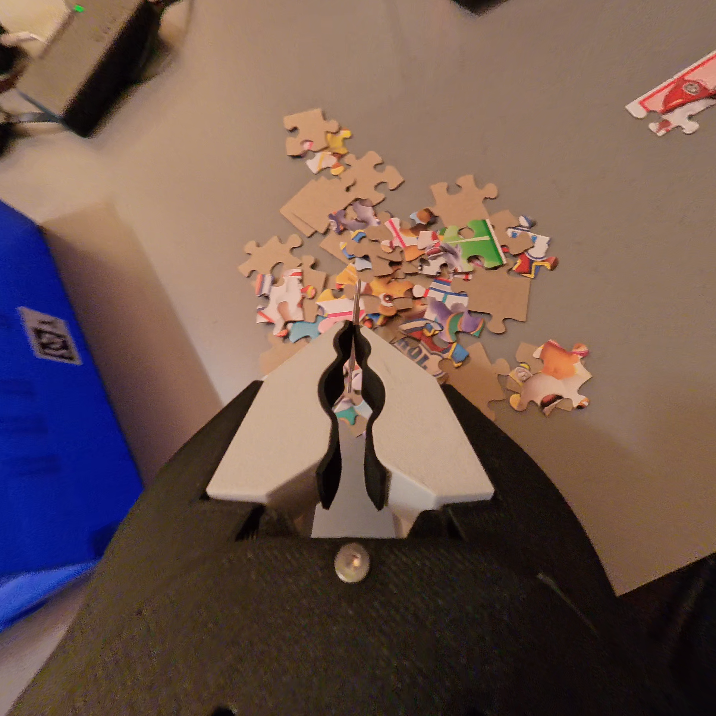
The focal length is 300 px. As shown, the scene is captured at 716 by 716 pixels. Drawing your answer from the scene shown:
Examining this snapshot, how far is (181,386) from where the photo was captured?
218 mm

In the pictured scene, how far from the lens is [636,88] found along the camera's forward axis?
220 millimetres

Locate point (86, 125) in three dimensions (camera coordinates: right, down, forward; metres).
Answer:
(-0.241, -0.206, 0.266)

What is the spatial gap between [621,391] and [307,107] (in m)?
0.314

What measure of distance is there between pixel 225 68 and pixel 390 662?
396 millimetres

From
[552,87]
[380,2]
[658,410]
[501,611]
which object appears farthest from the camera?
[380,2]

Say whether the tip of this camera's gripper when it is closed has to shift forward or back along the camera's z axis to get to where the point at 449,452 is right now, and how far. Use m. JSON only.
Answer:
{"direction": "back", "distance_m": 0.079}

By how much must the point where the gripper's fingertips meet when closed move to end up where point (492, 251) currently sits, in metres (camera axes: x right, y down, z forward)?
(0.091, -0.058, 0.051)

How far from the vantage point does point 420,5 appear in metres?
0.257

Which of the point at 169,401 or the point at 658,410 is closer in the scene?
the point at 658,410

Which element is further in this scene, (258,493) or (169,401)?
(169,401)

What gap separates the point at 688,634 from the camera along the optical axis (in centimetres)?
20.7

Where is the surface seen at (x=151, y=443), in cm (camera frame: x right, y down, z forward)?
(-14.6, 6.0, 21.2)

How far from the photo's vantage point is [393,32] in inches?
10.02

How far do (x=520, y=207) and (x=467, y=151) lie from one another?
60mm

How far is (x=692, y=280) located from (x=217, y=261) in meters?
0.326

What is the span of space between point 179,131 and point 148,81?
0.231 feet

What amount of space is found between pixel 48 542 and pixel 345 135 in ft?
1.017

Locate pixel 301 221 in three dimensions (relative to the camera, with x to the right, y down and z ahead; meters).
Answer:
(-0.043, -0.105, 0.230)

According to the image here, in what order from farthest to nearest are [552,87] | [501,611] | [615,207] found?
[552,87]
[615,207]
[501,611]

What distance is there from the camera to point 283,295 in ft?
0.706

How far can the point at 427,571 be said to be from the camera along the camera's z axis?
1.94 inches

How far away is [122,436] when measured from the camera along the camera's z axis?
0.215 metres

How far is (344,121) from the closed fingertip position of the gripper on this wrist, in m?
0.201

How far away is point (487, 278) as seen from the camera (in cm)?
20.3

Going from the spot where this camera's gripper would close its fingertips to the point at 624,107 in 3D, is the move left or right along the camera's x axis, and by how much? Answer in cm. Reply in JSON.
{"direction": "right", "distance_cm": 19.4}

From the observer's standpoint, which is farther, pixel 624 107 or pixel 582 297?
pixel 624 107
